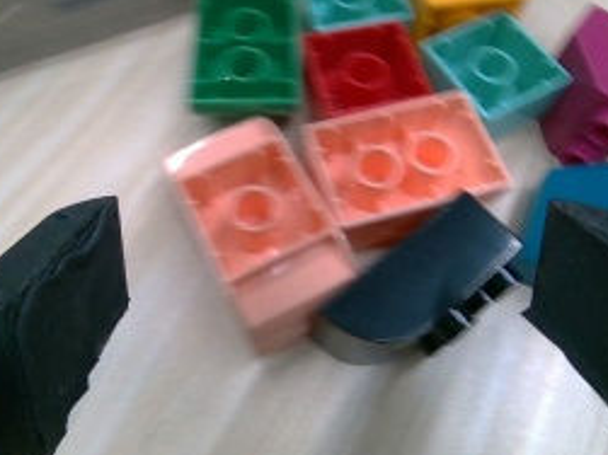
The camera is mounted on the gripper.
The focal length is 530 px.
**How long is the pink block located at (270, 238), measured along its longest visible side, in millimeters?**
57 millimeters

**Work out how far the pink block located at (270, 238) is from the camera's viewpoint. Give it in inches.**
5.4 inches

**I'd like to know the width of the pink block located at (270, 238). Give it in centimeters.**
3.1 centimeters

